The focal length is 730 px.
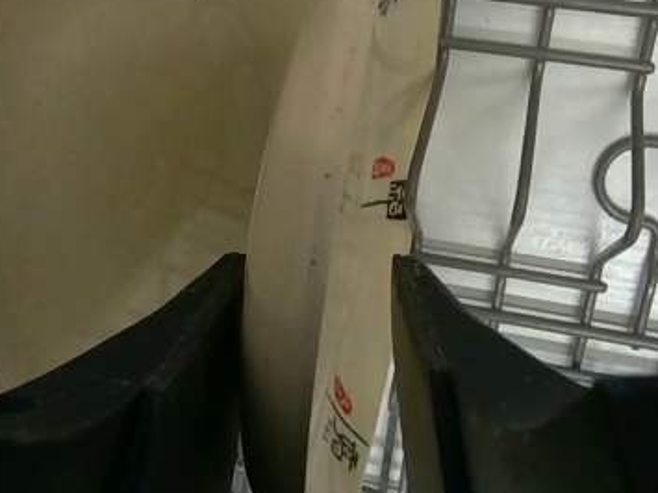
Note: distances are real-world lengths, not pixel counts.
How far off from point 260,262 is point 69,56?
0.063m

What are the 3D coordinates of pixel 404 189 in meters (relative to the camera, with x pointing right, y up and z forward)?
(0.023, 0.017, 0.219)

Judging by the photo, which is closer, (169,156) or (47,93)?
(47,93)

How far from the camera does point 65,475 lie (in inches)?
2.08

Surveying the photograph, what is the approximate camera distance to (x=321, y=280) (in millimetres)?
102

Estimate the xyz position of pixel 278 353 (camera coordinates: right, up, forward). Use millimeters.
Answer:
(-7, -15, 107)

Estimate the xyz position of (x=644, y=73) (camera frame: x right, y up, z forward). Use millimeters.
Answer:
(91, 50, 202)

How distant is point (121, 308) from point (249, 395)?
0.062 meters

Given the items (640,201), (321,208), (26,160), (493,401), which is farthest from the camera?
(640,201)

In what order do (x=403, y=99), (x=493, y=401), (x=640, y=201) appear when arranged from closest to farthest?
1. (x=493, y=401)
2. (x=403, y=99)
3. (x=640, y=201)

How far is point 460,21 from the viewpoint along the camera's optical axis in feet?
0.689

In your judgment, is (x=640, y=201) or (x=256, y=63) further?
(x=640, y=201)

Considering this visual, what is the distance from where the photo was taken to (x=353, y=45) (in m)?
0.104

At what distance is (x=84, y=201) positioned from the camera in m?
0.150

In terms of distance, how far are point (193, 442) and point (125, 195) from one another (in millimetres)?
82

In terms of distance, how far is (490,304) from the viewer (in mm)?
241

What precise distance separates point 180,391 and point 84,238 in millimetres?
76

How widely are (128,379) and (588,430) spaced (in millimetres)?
61

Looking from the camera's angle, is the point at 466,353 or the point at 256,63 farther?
the point at 256,63

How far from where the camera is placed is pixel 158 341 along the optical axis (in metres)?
0.098

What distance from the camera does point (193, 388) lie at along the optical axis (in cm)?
9.2

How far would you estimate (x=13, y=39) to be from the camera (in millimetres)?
119

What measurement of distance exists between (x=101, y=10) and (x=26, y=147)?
0.109ft
